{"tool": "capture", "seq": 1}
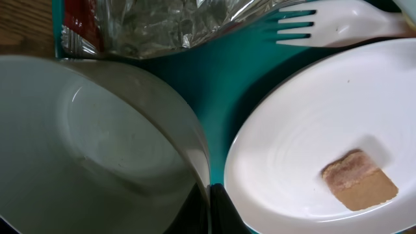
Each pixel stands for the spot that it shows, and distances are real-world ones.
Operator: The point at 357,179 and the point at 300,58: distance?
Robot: That's roughly 9.6cm.
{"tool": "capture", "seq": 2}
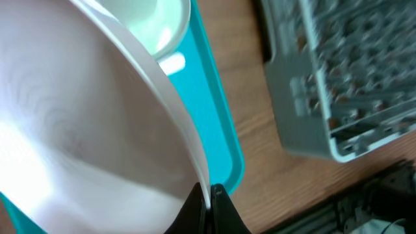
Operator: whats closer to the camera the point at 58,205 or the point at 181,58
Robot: The point at 58,205, I think.
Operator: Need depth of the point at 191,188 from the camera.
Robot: Approximately 10.4cm.
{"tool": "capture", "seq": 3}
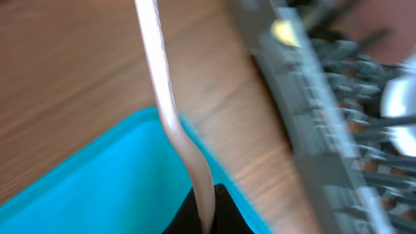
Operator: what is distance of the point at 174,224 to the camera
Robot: 5.9cm.
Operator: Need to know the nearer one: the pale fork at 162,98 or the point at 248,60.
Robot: The pale fork at 162,98 is nearer the lens.
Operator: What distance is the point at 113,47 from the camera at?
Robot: That's 29.4cm.
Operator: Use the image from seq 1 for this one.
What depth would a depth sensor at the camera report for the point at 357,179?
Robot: The camera is 14.8cm from the point at 357,179.
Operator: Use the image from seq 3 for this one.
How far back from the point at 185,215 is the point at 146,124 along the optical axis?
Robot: It's 21.4cm deeper.
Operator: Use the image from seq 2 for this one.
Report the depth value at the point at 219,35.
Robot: I'd say 34.0cm.
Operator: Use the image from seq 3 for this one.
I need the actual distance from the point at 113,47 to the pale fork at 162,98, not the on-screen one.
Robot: roughly 26.2cm
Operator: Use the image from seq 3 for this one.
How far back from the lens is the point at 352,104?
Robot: Approximately 30.3cm.
